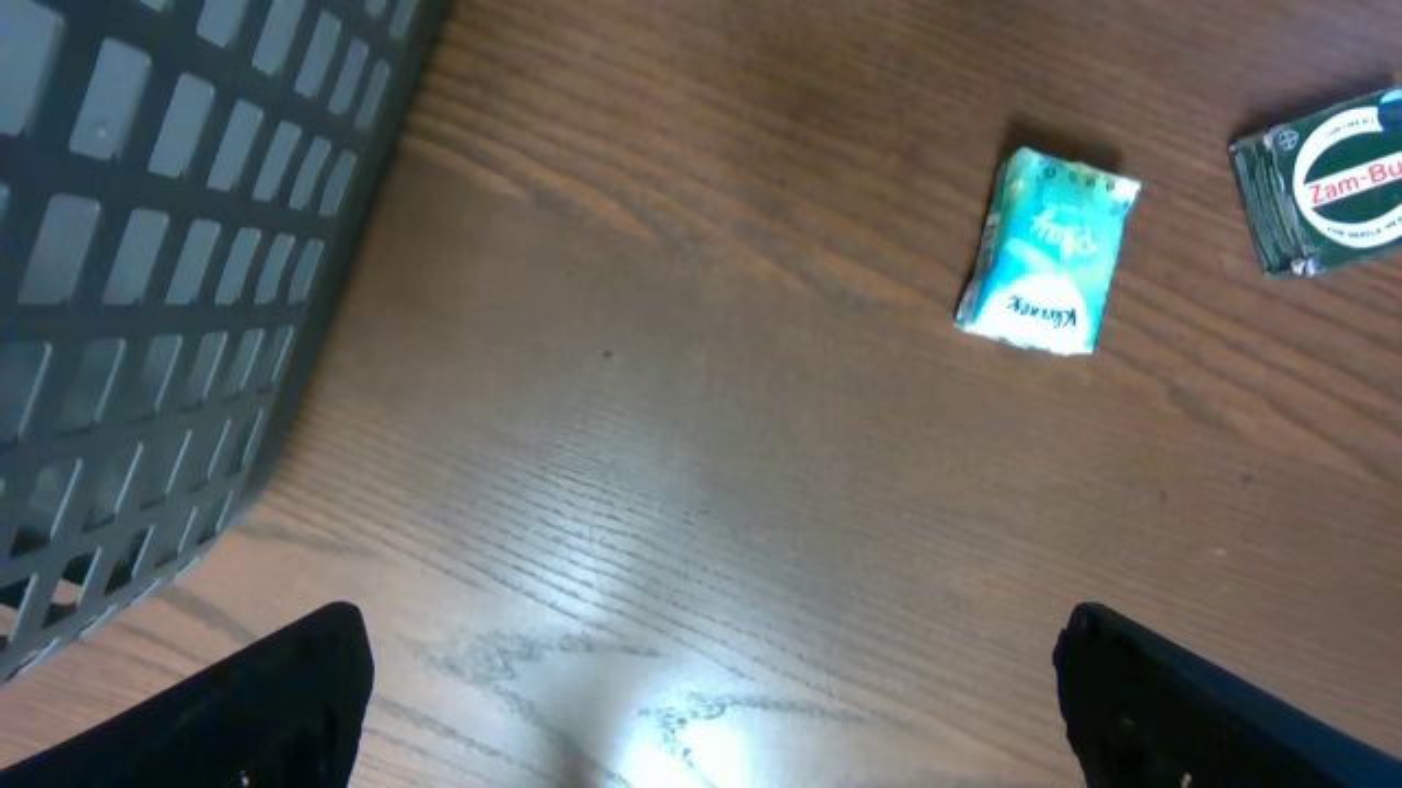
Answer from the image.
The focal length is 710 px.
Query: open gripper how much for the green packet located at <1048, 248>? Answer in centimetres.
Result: 5.3 cm.
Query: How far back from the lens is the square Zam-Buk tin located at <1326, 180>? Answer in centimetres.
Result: 28.5 cm.
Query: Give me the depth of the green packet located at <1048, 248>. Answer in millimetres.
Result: 282 mm.
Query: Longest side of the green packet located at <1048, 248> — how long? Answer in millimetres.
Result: 76 mm.
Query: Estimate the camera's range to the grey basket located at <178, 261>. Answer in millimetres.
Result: 197 mm.
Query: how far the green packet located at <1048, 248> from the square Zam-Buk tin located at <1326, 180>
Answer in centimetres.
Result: 11.8 cm.
